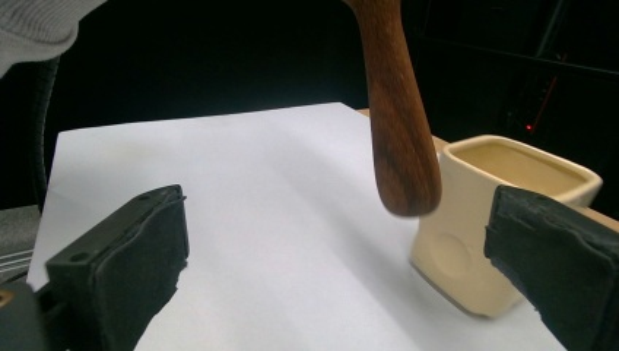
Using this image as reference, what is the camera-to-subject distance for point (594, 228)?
0.062 m

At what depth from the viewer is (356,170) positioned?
42.7 cm

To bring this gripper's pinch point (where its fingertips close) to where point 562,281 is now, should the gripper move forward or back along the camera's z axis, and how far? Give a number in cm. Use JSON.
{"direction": "back", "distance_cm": 4.8}

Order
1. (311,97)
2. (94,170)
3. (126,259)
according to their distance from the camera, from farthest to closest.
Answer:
(311,97) → (94,170) → (126,259)

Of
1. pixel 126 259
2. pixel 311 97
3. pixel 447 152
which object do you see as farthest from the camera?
pixel 311 97

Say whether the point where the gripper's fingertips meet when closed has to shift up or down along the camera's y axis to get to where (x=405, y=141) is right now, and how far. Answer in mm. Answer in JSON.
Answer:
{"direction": "up", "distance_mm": 23}

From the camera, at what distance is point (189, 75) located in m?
1.027

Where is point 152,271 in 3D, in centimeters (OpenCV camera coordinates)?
(-3.6, 2.2, 7.2)

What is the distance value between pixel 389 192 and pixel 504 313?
16.5 centimetres

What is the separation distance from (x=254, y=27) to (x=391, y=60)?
40.81 inches

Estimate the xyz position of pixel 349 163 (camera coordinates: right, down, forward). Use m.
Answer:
(0.056, -0.017, 0.442)

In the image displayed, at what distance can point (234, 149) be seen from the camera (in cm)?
45.0

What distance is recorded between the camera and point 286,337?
0.694 feet

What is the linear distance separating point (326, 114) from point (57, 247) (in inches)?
18.09

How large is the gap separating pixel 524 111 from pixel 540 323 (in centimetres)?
196.2

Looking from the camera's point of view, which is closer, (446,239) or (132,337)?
(132,337)

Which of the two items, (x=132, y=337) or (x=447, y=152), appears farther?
(x=447, y=152)

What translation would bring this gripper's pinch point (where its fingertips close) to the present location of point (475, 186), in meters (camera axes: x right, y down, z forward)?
(0.098, 0.001, 0.091)

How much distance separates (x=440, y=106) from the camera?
154.8 cm

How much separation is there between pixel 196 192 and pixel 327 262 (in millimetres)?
171

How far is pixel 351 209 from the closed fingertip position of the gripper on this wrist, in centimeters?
23.8

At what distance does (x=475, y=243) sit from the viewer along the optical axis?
0.212 meters

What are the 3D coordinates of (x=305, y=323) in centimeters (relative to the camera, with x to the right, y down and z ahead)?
(-0.2, 10.4, 22.1)

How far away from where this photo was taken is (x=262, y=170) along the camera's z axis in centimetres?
40.7

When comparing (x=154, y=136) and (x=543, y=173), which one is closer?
(x=543, y=173)

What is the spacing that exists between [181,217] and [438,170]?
0.123 metres

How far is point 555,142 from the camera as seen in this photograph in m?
1.630
